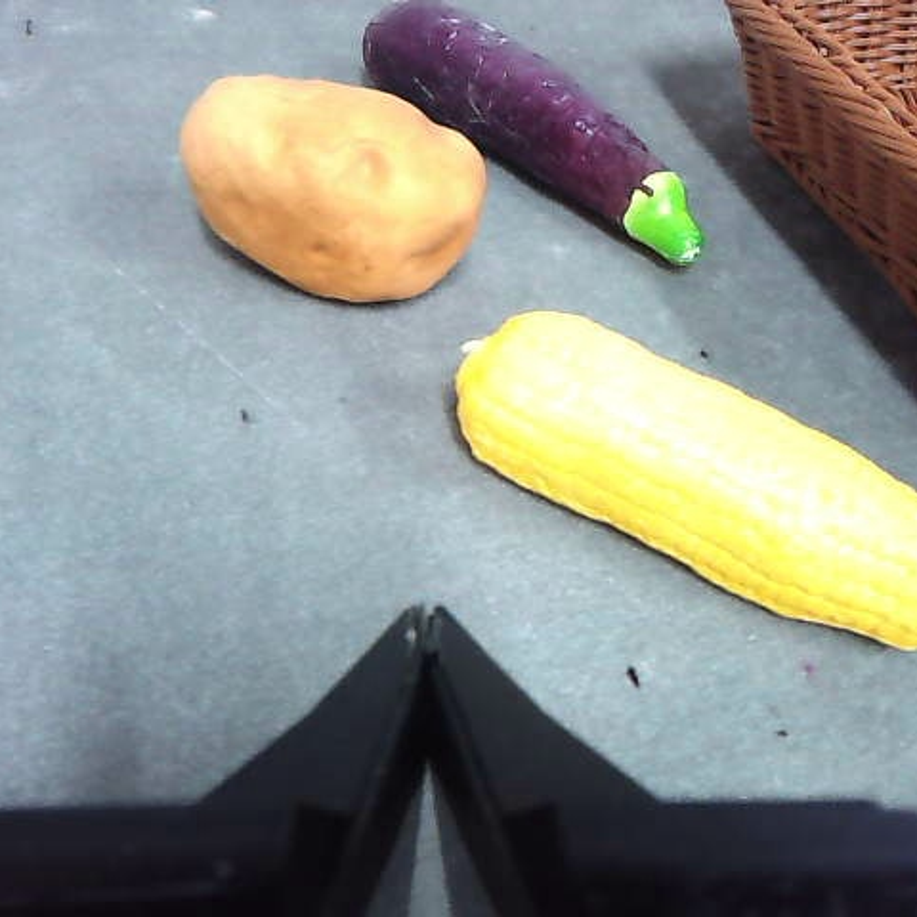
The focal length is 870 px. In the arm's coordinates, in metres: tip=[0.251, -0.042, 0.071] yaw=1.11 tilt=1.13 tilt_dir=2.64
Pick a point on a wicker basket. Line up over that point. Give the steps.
Wicker basket: pixel (883, 100)
Where the gripper would land: (401, 805)
Offset right in the image ≈ 0.144 m
Offset up in the image ≈ 0.198 m
Image right, in the arm's axes = (cos(yaw), sin(yaw)) = (cos(1.11), sin(1.11)) = (0.445, 0.896)
Image up, in the arm's axes = (-sin(yaw), cos(yaw)) = (-0.896, 0.445)
Move = offset right × image right + offset up × image up = 0.144 × (0.445, 0.896) + 0.198 × (-0.896, 0.445) = (-0.113, 0.217) m
Target = tip + move = (0.251, -0.042) + (-0.113, 0.217) = (0.138, 0.175) m
Distance to move = √((-0.113)² + 0.217²) = 0.245 m
Already lined up (within 0.02 m)? 0.245 ≥ 0.02, so no
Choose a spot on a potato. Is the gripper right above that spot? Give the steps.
Potato: pixel (327, 180)
Where the gripper would land: (401, 805)
Offset right in the image ≈ -0.026 m
Offset up in the image ≈ 0.152 m
Image right, in the arm's axes = (cos(yaw), sin(yaw)) = (cos(1.11), sin(1.11)) = (0.445, 0.896)
Image up, in the arm's axes = (-sin(yaw), cos(yaw)) = (-0.896, 0.445)
Move = offset right × image right + offset up × image up = -0.026 × (0.445, 0.896) + 0.152 × (-0.896, 0.445) = (-0.148, 0.044) m
Target = tip + move = (0.251, -0.042) + (-0.148, 0.044) = (0.103, 0.002) m
Distance to move = √((-0.148)² + 0.044²) = 0.154 m
Lined up (within 0.02 m)? 0.154 ≥ 0.02, so no
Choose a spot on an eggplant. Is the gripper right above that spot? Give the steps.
Eggplant: pixel (476, 81)
Where the gripper would land: (401, 805)
Offset right in the image ≈ 0.022 m
Offset up in the image ≈ 0.260 m
Image right, in the arm's axes = (cos(yaw), sin(yaw)) = (cos(1.11), sin(1.11)) = (0.445, 0.896)
Image up, in the arm's axes = (-sin(yaw), cos(yaw)) = (-0.896, 0.445)
Move = offset right × image right + offset up × image up = 0.022 × (0.445, 0.896) + 0.260 × (-0.896, 0.445) = (-0.223, 0.135) m
Target = tip + move = (0.251, -0.042) + (-0.223, 0.135) = (0.028, 0.093) m
Distance to move = √((-0.223)² + 0.135²) = 0.261 m
Lined up (within 0.02 m)? 0.261 ≥ 0.02, so no
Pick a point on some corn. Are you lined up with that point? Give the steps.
Corn: pixel (650, 447)
Where the gripper would land: (401, 805)
Offset right in the image ≈ 0.055 m
Offset up in the image ≈ 0.070 m
Image right, in the arm's axes = (cos(yaw), sin(yaw)) = (cos(1.11), sin(1.11)) = (0.445, 0.896)
Image up, in the arm's axes = (-sin(yaw), cos(yaw)) = (-0.896, 0.445)
Move = offset right × image right + offset up × image up = 0.055 × (0.445, 0.896) + 0.070 × (-0.896, 0.445) = (-0.038, 0.080) m
Target = tip + move = (0.251, -0.042) + (-0.038, 0.080) = (0.213, 0.038) m
Distance to move = √((-0.038)² + 0.080²) = 0.089 m
Lined up (within 0.02 m)? 0.089 ≥ 0.02, so no
